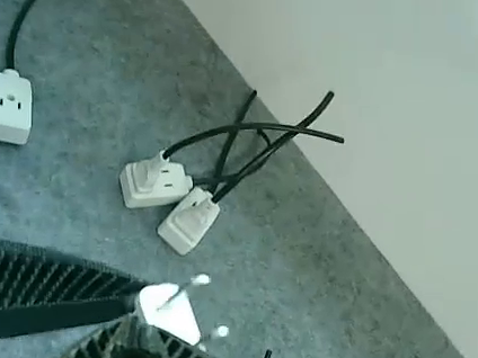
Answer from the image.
Query: If I tell a helper to swap the small white plug located at (8,113) with the white two-prong plug located at (151,182), in which direction would they carry the small white plug located at (8,113) across the image, left or right?
Result: right
Query: After turning this image 90 degrees to the left, is the small white plug located at (8,113) in the bottom or top half?
Result: bottom
Query: Hooking the white two-prong plug located at (151,182) and towing it rightward across the picture would take it which way, away from the centre or toward the centre?
Result: toward the centre
